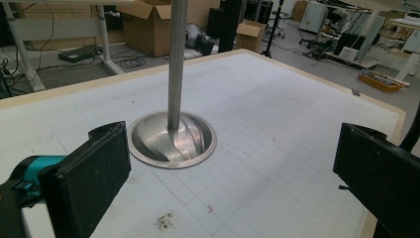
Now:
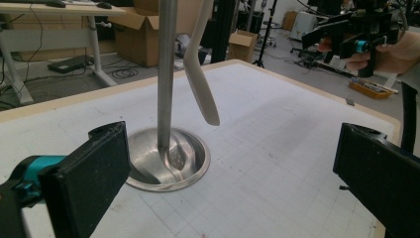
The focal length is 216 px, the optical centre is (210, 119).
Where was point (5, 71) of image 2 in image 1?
[18, 60]
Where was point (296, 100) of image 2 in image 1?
[302, 89]
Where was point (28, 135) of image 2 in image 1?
[49, 116]
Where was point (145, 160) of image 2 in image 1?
[156, 140]
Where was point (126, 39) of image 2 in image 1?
[134, 28]
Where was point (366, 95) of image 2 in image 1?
[375, 88]
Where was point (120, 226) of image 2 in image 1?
[135, 196]
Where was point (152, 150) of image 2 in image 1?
[162, 131]
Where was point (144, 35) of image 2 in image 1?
[151, 24]
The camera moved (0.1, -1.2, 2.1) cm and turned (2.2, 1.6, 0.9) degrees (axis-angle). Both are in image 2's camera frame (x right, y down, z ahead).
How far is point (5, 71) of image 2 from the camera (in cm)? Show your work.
Match in image 1: (18, 60)
Lens distortion: small
Corrected for the turn = (18, 60) rotated by (-2.2, -1.6, -0.9) degrees = (8, 71)
Shift in x = 8 − 5 = 3 px, too small to triangulate
Depth ≈ 160.0 cm
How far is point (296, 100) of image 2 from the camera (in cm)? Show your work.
Match in image 1: (302, 89)
Lens distortion: small
Corrected for the turn = (302, 89) rotated by (-2.2, -1.6, -0.9) degrees = (294, 96)
Shift in y = 96 − 100 = -4 px, too small to triangulate
Depth ≈ 59.6 cm
